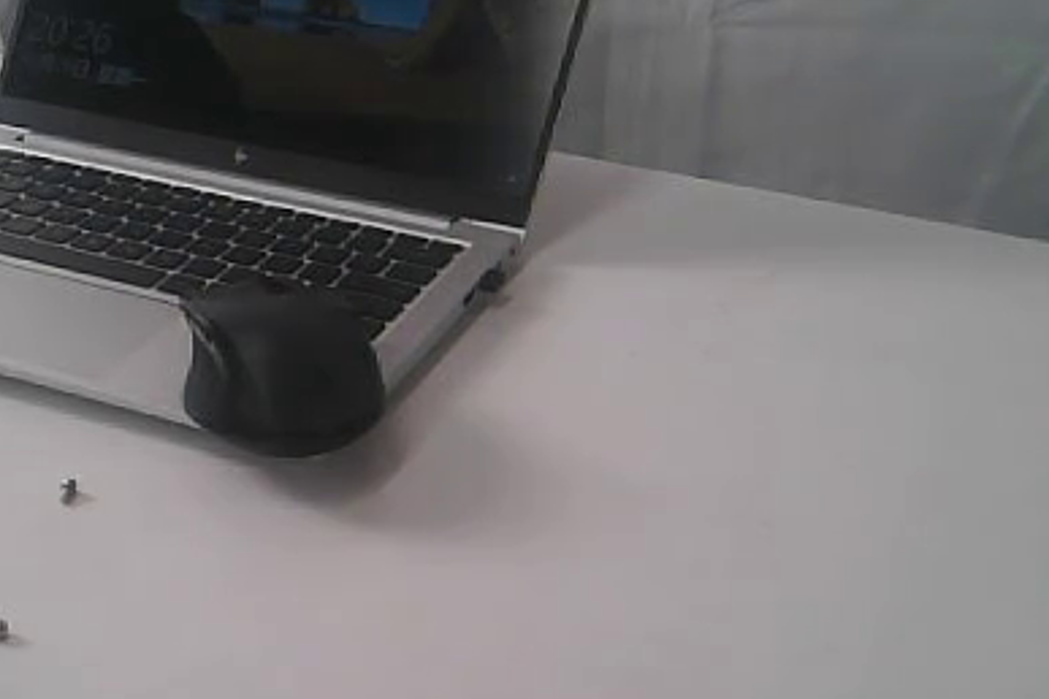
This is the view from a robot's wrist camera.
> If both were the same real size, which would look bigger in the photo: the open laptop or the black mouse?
the black mouse
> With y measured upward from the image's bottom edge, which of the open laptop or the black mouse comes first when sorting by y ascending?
the black mouse
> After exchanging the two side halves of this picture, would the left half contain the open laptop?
no
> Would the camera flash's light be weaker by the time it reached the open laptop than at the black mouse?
yes
